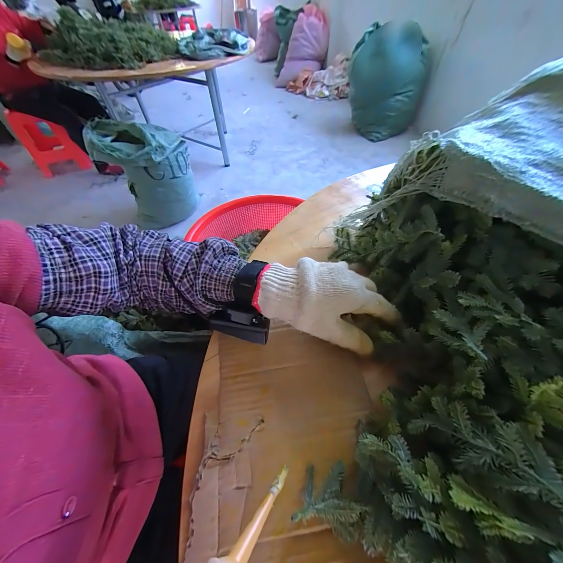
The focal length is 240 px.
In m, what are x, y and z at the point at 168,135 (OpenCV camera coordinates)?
(-0.607, -0.782, 1.286)

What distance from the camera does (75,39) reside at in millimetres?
1272

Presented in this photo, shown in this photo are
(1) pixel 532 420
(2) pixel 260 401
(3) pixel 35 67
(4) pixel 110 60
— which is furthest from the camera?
(3) pixel 35 67

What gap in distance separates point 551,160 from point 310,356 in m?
0.35

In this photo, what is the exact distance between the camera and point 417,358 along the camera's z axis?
277 mm

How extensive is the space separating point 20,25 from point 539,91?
2.45 metres

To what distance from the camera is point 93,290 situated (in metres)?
0.26

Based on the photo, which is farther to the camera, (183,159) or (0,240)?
(183,159)

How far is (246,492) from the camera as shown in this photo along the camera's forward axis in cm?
22.6

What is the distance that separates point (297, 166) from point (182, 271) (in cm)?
203.5

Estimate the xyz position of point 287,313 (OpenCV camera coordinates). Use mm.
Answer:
(7, 36, 271)

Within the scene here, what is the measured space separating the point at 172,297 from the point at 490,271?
360mm

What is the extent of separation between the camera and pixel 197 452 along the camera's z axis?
0.25 metres

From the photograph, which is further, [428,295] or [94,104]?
[94,104]

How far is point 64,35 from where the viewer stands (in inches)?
50.51

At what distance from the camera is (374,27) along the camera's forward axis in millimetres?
1866

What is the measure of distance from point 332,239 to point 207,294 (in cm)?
24.0

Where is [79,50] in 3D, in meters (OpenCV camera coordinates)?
(-1.055, -1.207, 1.254)

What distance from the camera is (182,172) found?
136.2cm

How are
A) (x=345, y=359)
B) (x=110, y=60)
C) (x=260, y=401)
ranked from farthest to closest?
1. (x=110, y=60)
2. (x=345, y=359)
3. (x=260, y=401)

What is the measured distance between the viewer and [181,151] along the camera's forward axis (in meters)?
1.29

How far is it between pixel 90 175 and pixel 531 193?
2503mm

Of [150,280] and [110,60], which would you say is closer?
[150,280]
